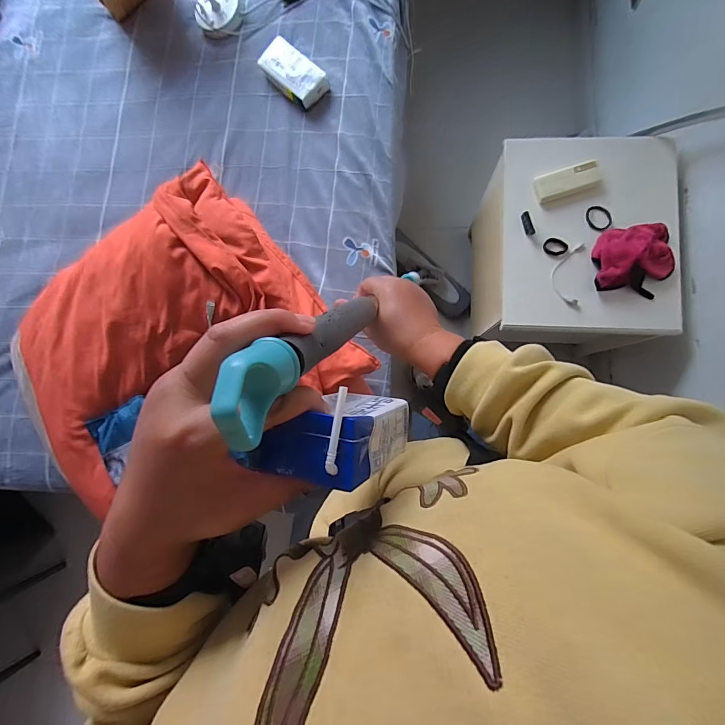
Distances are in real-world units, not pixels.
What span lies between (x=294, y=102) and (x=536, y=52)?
1.134 metres

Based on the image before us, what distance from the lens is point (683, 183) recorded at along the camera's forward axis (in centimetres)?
88.8

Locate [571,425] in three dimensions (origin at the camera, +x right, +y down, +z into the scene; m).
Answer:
(0.173, 0.052, 0.321)

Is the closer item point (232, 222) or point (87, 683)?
point (87, 683)

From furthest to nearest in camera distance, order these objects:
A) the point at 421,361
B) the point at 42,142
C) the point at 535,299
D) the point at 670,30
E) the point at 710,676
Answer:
1. the point at 42,142
2. the point at 670,30
3. the point at 535,299
4. the point at 421,361
5. the point at 710,676

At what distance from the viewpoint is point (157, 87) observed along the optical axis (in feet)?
3.560

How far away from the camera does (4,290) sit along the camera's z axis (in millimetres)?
1076

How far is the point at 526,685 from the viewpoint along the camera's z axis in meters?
0.130

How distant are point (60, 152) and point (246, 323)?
132.6 centimetres

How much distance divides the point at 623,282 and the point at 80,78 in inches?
61.46

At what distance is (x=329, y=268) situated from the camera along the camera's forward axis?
3.173 feet

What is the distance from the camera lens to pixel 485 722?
13.0 cm

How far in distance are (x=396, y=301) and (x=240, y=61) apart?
1.021 metres

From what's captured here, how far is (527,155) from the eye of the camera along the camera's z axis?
89.9 cm

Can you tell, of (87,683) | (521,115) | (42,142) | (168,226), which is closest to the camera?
(87,683)

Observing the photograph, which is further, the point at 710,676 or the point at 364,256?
the point at 364,256

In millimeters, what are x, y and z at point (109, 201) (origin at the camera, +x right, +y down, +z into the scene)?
(-700, -445, 1073)

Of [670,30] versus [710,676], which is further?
[670,30]

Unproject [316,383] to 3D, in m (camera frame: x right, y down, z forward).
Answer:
(-0.092, 0.042, 0.773)

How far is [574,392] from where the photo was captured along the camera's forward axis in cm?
34.0

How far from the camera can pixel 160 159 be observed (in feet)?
3.447

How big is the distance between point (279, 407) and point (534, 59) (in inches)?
76.31

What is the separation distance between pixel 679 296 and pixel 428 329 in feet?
2.513
